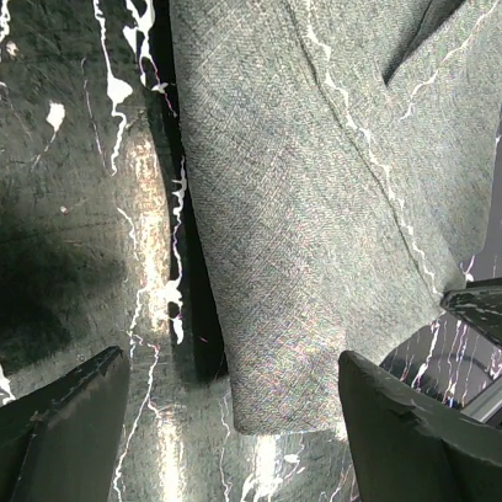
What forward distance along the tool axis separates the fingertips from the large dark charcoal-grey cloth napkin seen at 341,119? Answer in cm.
~9.4 cm
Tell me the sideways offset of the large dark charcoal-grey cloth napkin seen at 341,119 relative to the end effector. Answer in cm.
Right: 4.0 cm
